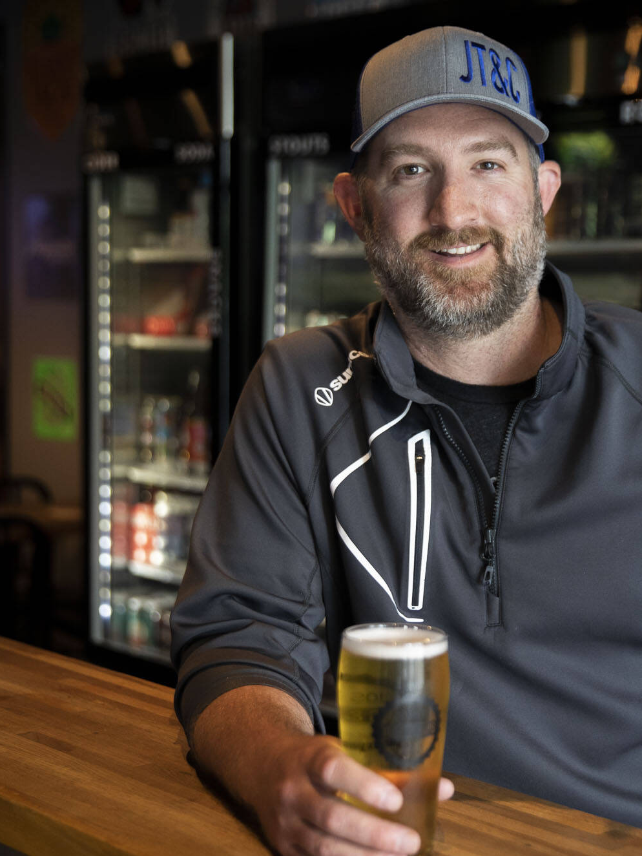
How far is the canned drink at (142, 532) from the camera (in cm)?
494.1
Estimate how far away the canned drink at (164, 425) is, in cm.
492.2
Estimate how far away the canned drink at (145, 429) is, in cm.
494.1
